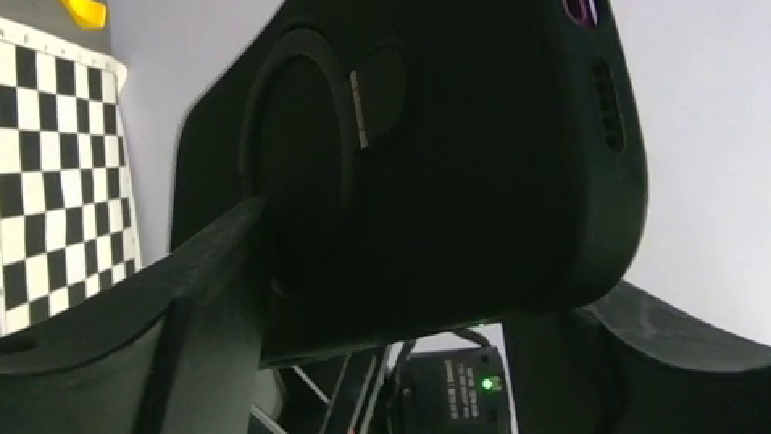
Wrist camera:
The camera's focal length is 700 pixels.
The gap from the gripper tips to the phone is around 0.050 meters.
